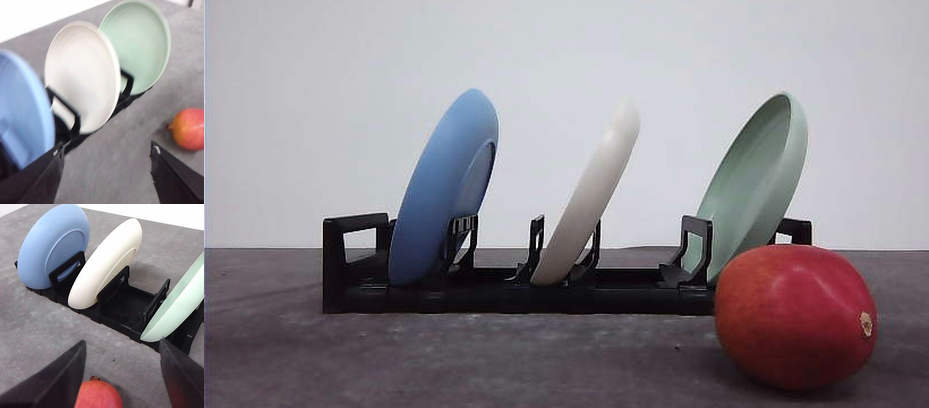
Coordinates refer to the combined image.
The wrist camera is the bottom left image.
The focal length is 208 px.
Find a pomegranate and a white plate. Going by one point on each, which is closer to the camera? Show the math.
Pomegranate: at (98, 394), depth ≈ 25.5 cm
White plate: at (105, 270), depth ≈ 32.4 cm
Comparison: 25.5 < 32.4
Answer: pomegranate
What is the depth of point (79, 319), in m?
0.44
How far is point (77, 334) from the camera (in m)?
0.41
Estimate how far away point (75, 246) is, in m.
0.46
